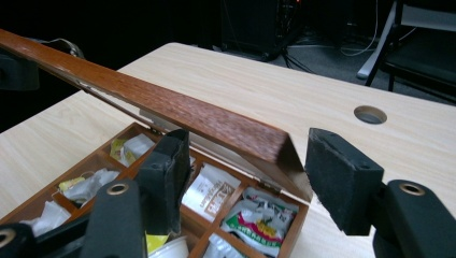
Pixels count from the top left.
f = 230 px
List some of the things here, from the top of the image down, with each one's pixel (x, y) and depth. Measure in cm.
- black chair: [424, 59]; 89.5 cm
- white packet: [213, 185]; 26.1 cm
- white packet: [53, 215]; 24.7 cm
- brown wooden box: [197, 229]; 22.7 cm

